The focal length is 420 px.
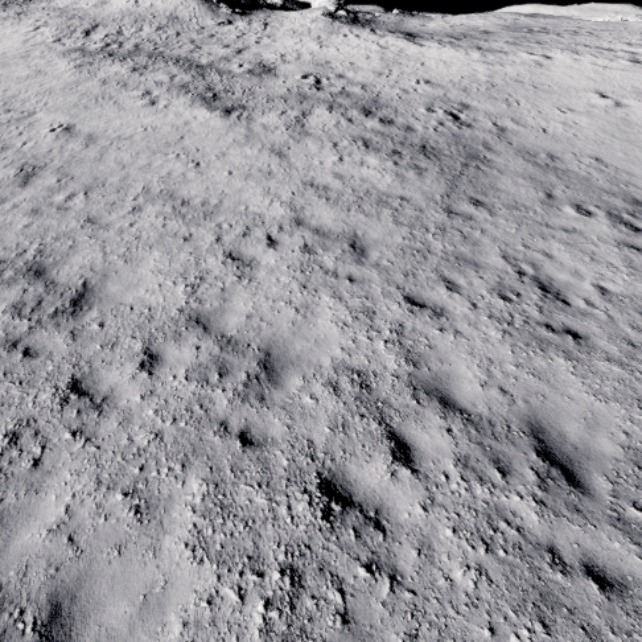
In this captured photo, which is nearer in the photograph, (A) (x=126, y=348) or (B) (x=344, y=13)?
(A) (x=126, y=348)

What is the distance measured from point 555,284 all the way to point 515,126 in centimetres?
1044

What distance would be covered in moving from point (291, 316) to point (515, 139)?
40.7ft

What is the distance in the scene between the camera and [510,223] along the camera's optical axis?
10543 millimetres

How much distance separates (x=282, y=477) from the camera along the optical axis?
5296 millimetres

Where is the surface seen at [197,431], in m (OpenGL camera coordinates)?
(-1.66, -1.46, -5.80)

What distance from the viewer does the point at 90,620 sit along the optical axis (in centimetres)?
415

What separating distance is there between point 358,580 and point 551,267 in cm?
760

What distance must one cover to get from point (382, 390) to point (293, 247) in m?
4.45

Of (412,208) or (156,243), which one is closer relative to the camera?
(156,243)

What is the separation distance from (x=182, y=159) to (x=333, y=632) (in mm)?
13275

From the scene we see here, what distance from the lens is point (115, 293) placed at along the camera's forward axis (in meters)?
8.26

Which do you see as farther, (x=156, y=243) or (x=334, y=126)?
(x=334, y=126)

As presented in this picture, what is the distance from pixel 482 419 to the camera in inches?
238

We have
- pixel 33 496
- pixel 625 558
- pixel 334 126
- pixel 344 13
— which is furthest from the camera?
pixel 344 13

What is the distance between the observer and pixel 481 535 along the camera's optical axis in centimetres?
479

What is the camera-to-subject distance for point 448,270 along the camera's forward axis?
29.5 ft

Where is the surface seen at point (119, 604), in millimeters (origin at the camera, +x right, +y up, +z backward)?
(-1932, -2698, -4254)

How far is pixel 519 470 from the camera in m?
5.41

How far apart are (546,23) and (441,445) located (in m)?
45.7

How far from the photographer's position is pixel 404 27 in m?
36.7

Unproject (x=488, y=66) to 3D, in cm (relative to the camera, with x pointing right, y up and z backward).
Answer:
(949, 1448, -2305)

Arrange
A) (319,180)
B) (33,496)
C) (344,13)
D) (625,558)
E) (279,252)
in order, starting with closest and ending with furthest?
(625,558), (33,496), (279,252), (319,180), (344,13)
